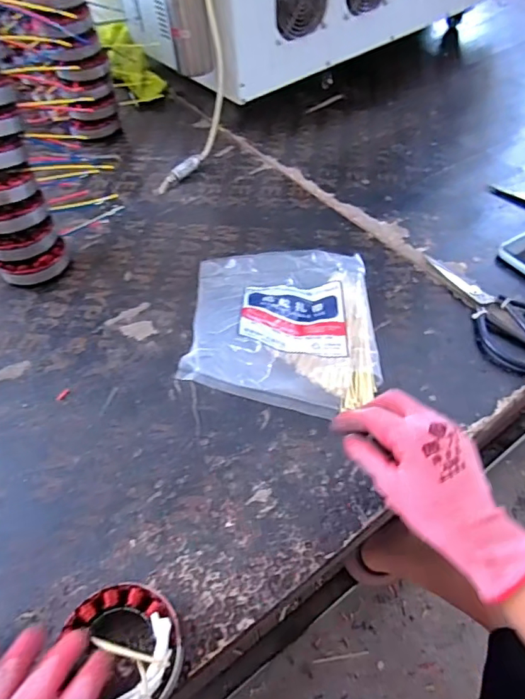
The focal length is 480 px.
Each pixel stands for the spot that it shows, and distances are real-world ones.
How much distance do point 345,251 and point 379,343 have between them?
0.16 metres

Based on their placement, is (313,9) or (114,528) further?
(313,9)

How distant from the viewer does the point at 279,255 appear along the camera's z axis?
0.63 metres

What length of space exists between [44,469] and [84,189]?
476 mm

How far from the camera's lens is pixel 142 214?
2.323 feet

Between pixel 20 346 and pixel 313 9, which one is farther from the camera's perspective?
pixel 313 9

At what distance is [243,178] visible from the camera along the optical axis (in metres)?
0.76

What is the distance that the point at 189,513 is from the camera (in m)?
0.43

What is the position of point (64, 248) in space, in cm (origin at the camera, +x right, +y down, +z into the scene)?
(-26.5, -13.5, 64.8)

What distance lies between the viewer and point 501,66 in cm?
100.6

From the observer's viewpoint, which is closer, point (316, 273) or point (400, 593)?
point (316, 273)

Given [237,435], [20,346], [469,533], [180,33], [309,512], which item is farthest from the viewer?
[180,33]

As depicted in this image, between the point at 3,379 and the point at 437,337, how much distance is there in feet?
1.57

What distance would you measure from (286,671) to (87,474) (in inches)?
23.42

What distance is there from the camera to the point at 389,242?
647 millimetres

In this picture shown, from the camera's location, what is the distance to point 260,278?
1.962ft

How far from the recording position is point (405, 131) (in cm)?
85.5

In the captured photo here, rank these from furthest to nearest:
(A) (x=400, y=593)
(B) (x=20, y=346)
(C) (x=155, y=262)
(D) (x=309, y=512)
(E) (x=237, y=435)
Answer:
(A) (x=400, y=593), (C) (x=155, y=262), (B) (x=20, y=346), (E) (x=237, y=435), (D) (x=309, y=512)

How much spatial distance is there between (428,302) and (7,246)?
51.3cm

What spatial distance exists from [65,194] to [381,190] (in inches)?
18.90

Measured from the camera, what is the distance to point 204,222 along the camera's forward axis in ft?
2.28

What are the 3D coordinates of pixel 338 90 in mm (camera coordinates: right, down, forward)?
(150, -509, 949)

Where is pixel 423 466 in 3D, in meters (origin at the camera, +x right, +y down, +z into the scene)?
(0.111, 0.081, 0.334)
